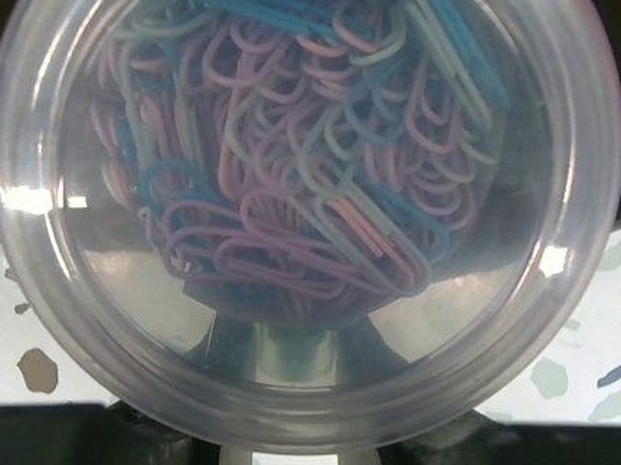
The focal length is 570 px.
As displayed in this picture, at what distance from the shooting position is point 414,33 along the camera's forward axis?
2.43 inches

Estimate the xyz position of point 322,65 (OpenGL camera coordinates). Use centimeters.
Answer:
(0.1, 1.8, -6.2)

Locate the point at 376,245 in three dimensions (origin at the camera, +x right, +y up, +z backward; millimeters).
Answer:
(8, -2, -65)

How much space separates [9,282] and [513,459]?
20.4 cm

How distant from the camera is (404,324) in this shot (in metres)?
0.067

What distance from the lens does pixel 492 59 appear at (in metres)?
0.062

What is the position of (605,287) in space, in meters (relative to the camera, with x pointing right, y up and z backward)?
(0.111, -0.021, -0.213)

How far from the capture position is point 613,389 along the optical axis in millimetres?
226

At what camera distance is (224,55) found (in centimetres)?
6.2

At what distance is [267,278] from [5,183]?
30mm

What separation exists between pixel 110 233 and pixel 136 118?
0.013 m

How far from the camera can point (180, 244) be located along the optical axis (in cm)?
6.5

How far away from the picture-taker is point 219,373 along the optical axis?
67 mm

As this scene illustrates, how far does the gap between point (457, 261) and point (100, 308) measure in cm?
4.2

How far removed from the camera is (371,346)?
0.067 m

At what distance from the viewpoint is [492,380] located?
0.222ft

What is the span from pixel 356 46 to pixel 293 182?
0.64 inches

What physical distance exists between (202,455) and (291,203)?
3.2 cm
